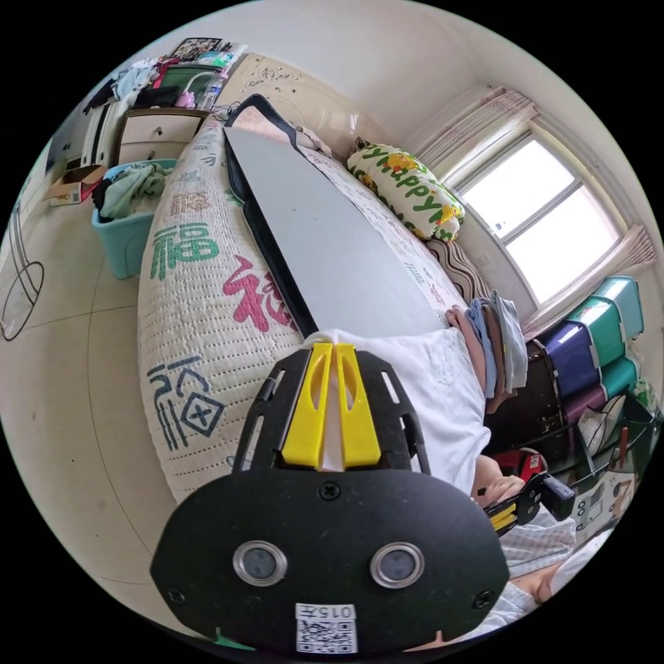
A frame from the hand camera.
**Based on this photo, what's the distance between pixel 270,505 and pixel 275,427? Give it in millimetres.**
32 millimetres.

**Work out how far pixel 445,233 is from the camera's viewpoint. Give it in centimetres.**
134 centimetres.

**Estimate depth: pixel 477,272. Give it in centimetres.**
140 centimetres.

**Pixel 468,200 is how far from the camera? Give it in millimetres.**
1571 millimetres.

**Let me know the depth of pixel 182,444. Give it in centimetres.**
12 centimetres.

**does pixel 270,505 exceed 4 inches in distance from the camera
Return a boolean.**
False

